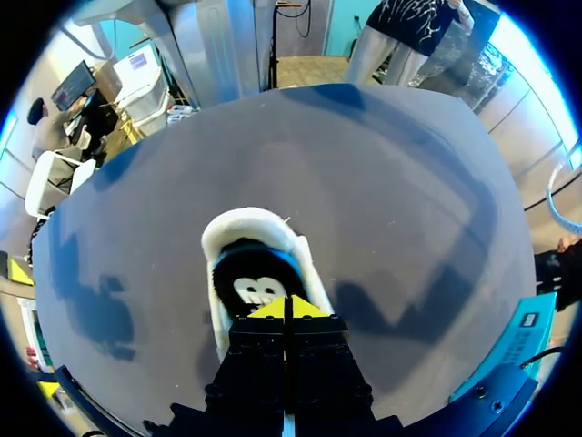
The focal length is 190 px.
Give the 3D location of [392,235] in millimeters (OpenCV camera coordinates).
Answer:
(128, 16, 215)

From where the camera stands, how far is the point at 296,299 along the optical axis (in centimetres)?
10.1

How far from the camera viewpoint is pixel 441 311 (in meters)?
0.19

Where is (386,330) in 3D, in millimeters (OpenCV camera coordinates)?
(116, 129, 182)

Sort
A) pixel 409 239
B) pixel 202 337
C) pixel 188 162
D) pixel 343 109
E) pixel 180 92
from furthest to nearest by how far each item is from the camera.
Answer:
pixel 180 92 > pixel 343 109 > pixel 188 162 > pixel 409 239 > pixel 202 337

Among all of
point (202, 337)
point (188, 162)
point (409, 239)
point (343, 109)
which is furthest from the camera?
point (343, 109)

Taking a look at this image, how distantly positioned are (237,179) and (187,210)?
0.07 m

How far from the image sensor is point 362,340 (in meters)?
0.18

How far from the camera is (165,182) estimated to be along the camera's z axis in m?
0.23

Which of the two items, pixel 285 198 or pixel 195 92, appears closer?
pixel 285 198

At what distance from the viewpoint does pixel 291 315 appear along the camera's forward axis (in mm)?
90

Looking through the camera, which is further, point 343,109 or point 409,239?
point 343,109

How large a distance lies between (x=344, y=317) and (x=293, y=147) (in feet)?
0.72

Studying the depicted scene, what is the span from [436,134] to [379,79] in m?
1.85

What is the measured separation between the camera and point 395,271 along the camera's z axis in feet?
0.67

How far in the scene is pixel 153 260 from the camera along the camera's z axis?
196mm

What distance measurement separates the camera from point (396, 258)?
207mm

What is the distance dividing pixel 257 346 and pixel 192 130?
12.13 inches

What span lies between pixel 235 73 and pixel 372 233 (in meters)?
0.58

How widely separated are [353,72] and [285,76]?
2.557 feet

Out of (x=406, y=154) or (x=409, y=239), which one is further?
(x=406, y=154)

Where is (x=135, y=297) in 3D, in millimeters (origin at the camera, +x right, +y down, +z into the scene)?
(-206, 99, 180)

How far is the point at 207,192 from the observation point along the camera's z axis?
0.22 metres
